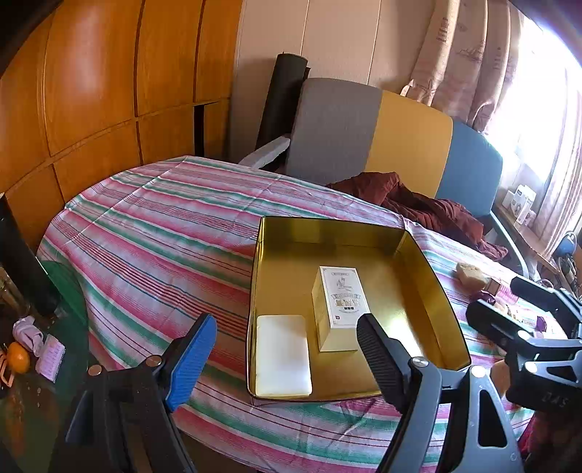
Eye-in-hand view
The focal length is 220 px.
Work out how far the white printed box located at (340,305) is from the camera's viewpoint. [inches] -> around 9.3 in
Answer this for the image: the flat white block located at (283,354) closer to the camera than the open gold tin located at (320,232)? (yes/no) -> yes
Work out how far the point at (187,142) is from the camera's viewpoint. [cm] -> around 95.4 cm
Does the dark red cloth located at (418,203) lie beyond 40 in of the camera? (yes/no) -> no
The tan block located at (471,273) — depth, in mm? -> around 351 mm
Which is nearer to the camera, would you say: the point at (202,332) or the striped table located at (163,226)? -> the point at (202,332)
